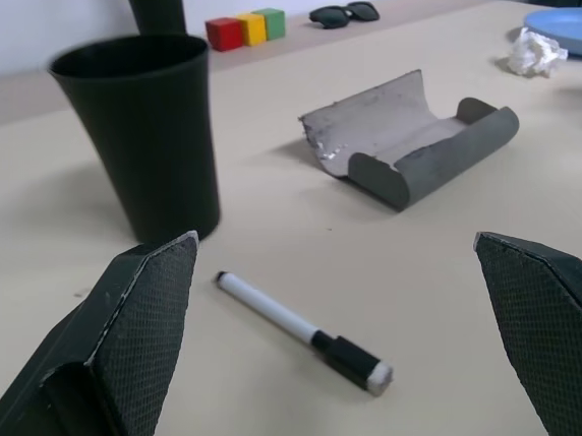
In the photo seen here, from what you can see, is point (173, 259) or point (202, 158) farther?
point (202, 158)

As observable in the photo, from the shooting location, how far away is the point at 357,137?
0.352 metres

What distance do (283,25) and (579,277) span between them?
0.656 metres

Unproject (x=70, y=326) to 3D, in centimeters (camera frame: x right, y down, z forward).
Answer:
(-3.4, 1.7, 6.2)

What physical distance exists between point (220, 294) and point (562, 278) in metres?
0.186

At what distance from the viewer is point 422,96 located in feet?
1.278

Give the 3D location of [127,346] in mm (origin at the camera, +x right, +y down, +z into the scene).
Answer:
(-26, 21, 65)

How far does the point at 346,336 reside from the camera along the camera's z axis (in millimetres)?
204

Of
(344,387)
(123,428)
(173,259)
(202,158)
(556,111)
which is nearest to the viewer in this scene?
(123,428)

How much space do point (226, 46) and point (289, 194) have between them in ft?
1.278

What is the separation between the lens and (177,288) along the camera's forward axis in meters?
0.089

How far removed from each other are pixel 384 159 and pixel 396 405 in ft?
0.654

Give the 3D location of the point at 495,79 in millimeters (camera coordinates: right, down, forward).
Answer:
(243, -165, 467)

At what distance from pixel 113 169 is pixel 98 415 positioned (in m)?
0.180

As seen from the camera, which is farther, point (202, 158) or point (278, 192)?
point (278, 192)

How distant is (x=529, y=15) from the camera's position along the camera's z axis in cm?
60.8

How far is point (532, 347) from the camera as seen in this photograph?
0.252ft

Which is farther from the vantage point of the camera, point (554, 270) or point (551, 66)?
point (551, 66)

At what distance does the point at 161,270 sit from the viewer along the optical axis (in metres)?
0.081

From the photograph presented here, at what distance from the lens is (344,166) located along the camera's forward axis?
32.2 cm

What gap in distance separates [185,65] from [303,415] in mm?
169

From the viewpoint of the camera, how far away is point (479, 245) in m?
0.100

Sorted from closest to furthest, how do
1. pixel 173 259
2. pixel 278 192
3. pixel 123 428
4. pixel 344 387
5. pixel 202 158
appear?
pixel 123 428 → pixel 173 259 → pixel 344 387 → pixel 202 158 → pixel 278 192
